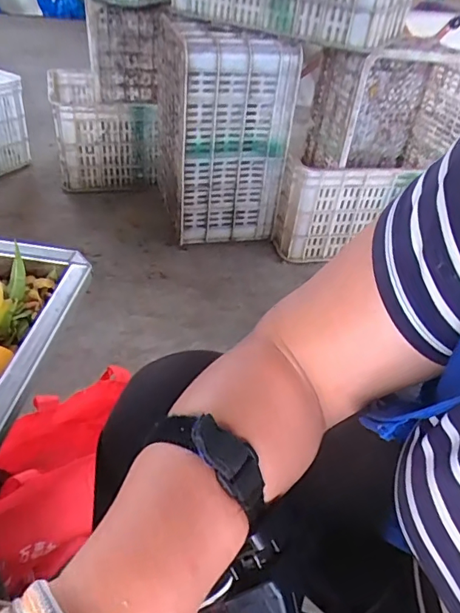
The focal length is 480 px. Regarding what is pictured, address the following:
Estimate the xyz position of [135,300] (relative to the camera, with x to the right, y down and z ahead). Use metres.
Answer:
(-0.221, -0.013, 1.133)

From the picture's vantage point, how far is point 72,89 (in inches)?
59.83

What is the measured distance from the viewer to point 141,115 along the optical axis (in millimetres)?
1418

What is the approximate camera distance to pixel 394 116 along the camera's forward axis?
4.844 feet

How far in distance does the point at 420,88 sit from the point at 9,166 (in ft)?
4.139

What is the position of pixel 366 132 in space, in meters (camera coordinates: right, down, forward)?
(0.417, -0.532, 1.479)

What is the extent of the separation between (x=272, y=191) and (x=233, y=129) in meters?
0.204

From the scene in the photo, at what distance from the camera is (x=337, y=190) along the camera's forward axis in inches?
49.19

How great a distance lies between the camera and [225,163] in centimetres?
122.7

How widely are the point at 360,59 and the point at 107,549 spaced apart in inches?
47.63

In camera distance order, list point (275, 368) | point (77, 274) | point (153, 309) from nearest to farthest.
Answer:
point (275, 368) → point (77, 274) → point (153, 309)

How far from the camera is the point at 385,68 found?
4.566 feet

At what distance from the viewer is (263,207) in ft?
4.379

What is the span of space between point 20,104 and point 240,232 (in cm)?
72.5

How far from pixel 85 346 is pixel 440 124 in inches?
45.49

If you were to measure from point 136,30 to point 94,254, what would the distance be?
0.588m

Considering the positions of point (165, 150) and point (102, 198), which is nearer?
point (165, 150)

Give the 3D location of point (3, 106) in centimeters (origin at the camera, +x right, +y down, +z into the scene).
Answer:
(-63.7, -56.2, 136.3)

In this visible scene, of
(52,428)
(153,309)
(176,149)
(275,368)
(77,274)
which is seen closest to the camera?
(275,368)

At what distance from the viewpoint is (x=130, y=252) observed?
4.278 ft

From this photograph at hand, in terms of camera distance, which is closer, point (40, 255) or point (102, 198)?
point (40, 255)

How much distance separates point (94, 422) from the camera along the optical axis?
71.0 cm
